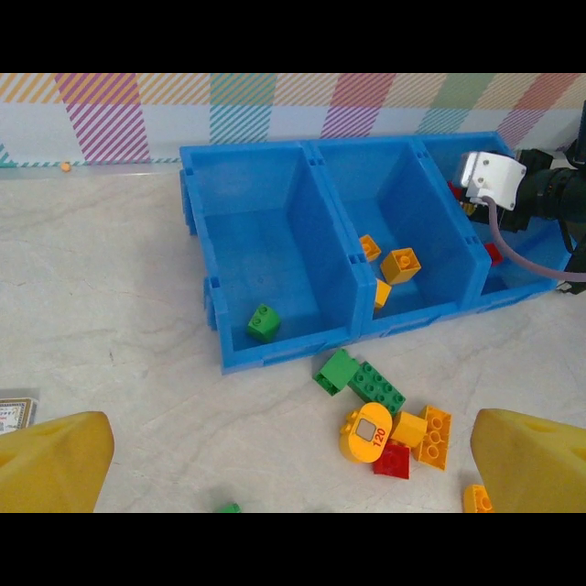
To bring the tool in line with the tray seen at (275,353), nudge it left.
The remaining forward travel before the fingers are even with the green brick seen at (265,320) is 28.7 cm.
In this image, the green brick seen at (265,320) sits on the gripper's left.
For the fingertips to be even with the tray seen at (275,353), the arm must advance 23.8 cm.
